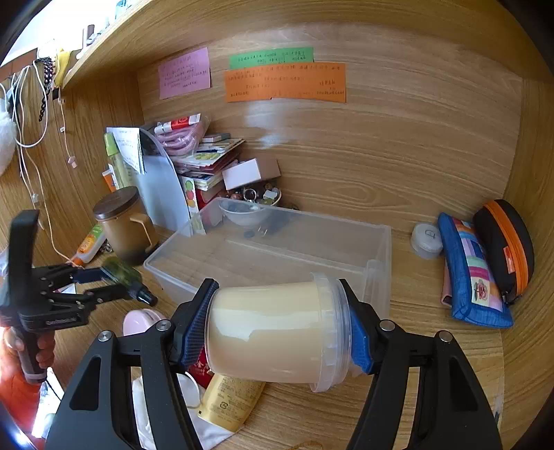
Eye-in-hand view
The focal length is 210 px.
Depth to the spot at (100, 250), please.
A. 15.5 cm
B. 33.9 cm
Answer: B. 33.9 cm
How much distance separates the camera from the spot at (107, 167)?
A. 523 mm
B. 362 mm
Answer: B. 362 mm
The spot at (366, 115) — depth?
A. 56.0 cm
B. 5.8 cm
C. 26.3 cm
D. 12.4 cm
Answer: C. 26.3 cm
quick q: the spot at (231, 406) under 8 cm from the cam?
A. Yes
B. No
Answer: B. No
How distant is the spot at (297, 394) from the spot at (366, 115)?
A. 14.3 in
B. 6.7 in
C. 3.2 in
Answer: A. 14.3 in
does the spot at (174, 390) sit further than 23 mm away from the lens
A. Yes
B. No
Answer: A. Yes
